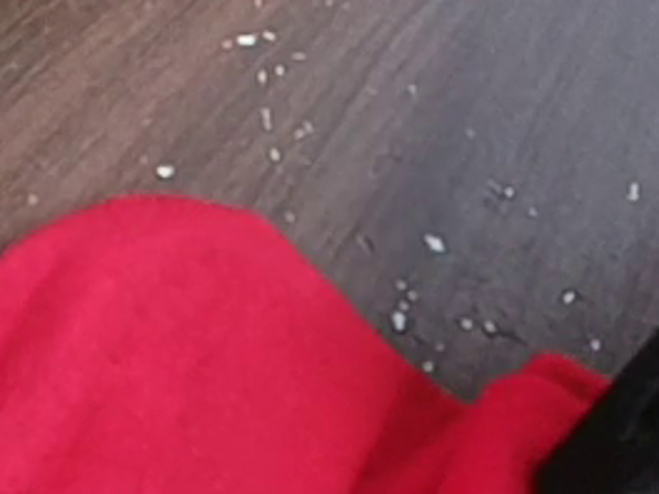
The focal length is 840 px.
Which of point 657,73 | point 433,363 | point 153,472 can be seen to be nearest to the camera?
point 153,472

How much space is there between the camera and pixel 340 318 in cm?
11.6

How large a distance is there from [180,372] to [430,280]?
5.2 centimetres

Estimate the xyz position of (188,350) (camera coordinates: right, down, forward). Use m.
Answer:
(-0.018, 0.012, 0.103)

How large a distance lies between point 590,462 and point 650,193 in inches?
4.27

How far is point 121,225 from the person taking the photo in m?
0.105

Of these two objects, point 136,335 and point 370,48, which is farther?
point 370,48

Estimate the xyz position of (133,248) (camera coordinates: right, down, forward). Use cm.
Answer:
(-2.4, 0.0, 10.3)

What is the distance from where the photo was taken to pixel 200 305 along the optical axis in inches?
4.16

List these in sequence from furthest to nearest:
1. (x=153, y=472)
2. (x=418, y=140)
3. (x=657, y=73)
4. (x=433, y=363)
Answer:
(x=657, y=73) → (x=418, y=140) → (x=433, y=363) → (x=153, y=472)

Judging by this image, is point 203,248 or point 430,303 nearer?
point 203,248

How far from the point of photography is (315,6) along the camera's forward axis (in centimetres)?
16.2

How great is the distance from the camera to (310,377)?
10.9 centimetres

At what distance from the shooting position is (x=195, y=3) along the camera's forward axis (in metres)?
0.148

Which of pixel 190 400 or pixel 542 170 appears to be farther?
pixel 542 170

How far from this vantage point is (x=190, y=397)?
0.328 ft

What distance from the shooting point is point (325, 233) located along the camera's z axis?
0.437ft

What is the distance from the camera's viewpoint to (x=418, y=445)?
0.367ft

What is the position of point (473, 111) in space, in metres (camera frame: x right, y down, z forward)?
(0.028, -0.028, 0.167)

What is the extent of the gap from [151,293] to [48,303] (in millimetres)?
13

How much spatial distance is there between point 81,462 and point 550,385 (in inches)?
2.44
